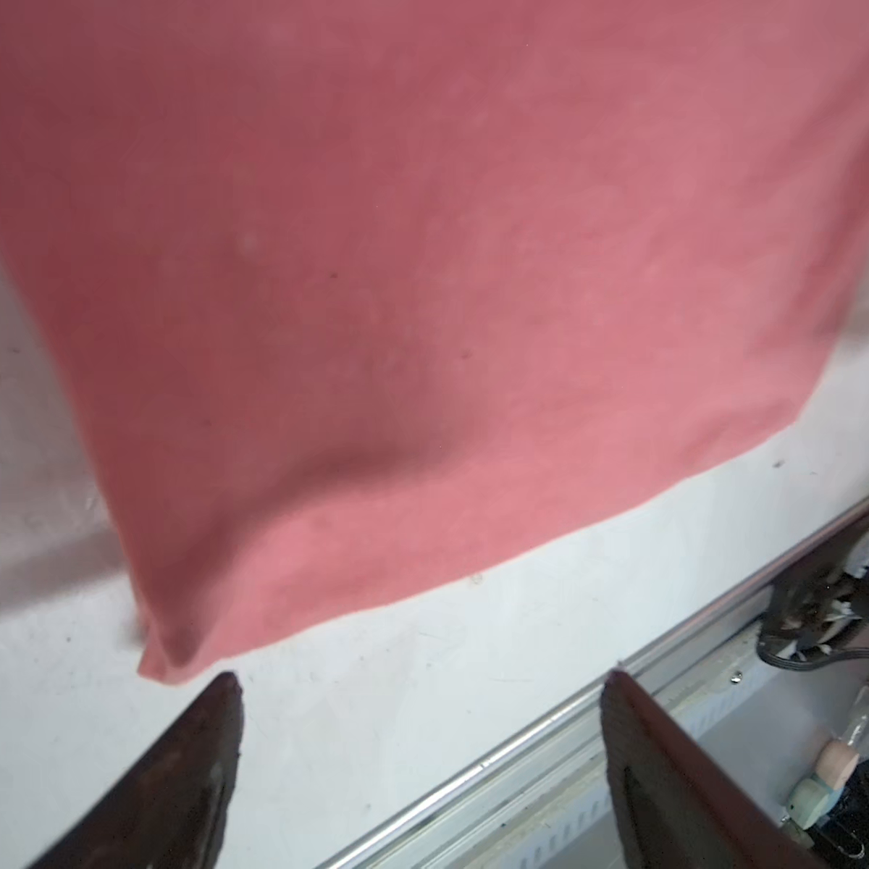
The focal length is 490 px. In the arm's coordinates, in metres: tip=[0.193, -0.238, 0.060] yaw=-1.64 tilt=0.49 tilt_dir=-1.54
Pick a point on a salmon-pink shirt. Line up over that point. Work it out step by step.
Salmon-pink shirt: at (401, 301)
Going straight down, the gripper lands at: (334, 561)
Offset right in the picture ≈ 0.013 m
Offset up in the picture ≈ 0.066 m
Picture right, in the arm's axes = (cos(yaw), sin(yaw)) = (cos(-1.64), sin(-1.64)) = (-0.069, -0.998)
Picture up, in the arm's axes = (-sin(yaw), cos(yaw)) = (0.998, -0.069)
Move = offset right * picture right + offset up * picture up = 0.013 * (-0.069, -0.998) + 0.066 * (0.998, -0.069) = (0.065, -0.018) m
Target = tip + move = (0.193, -0.238) + (0.065, -0.018) = (0.258, -0.256) m
Distance to move = sqrt(0.065^2 + (-0.018)^2) = 0.067 m
Already lined up (within 0.02 m)? 0.067 >= 0.02, so no
